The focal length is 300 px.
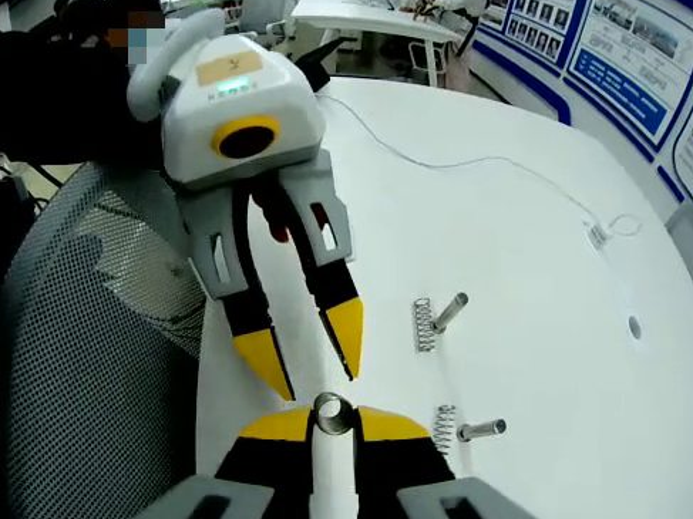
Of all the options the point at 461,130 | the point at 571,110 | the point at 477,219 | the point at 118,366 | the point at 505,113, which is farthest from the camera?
the point at 571,110

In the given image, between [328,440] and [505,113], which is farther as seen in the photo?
[505,113]

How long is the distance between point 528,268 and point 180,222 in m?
0.412

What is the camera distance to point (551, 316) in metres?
0.297

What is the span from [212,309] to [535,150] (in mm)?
690

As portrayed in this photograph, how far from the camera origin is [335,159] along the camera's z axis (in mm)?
418

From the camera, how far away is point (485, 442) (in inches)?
8.34

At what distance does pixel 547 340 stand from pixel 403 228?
0.218 meters

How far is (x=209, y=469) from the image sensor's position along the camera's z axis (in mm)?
178

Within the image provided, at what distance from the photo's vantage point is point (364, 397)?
9.11 inches

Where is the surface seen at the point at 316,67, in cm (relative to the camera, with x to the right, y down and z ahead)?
(-6.1, -42.3, 56.2)

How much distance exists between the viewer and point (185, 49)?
88 millimetres

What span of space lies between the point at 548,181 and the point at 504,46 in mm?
3371

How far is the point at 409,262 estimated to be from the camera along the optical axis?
32.0cm

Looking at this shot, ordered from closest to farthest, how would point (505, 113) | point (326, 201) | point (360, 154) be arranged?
point (326, 201) < point (360, 154) < point (505, 113)

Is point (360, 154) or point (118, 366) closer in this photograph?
point (118, 366)

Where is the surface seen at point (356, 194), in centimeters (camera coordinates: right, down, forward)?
(1.3, -8.3, 37.7)

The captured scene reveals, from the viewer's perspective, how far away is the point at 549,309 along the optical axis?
0.303m

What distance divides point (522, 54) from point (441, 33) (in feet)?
5.114

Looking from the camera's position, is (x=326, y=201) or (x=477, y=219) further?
(x=477, y=219)

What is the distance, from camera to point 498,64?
8.742ft

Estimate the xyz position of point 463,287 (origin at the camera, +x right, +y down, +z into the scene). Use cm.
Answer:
(12.7, 3.0, 30.8)

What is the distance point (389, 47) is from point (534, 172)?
223.8cm
